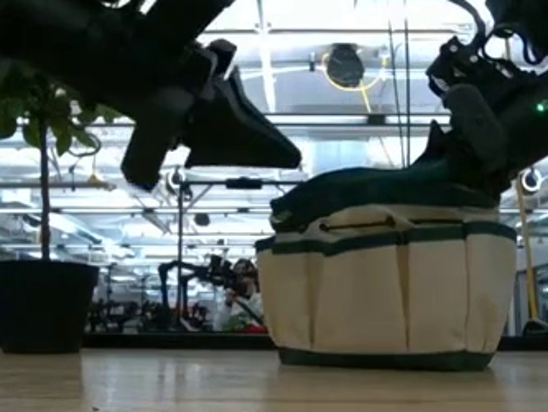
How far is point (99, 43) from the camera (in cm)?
32.9
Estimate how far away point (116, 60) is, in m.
0.332
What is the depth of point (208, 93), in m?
0.334
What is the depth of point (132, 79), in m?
0.336
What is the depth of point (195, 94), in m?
0.292
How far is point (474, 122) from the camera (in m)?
0.329
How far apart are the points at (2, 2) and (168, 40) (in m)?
0.101
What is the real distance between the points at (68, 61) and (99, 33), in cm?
2.6
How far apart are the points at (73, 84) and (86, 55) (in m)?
0.026
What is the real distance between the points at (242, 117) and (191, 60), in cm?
5.4
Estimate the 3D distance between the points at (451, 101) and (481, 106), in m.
0.018
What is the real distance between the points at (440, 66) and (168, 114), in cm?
23.3
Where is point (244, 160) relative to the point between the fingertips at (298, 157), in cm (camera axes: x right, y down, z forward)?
-3.8, 0.5, -1.3
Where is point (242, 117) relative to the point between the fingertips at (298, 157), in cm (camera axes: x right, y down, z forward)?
-3.7, -1.9, -3.2
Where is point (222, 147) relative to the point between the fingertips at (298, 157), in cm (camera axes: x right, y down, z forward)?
-5.1, -0.3, -2.0
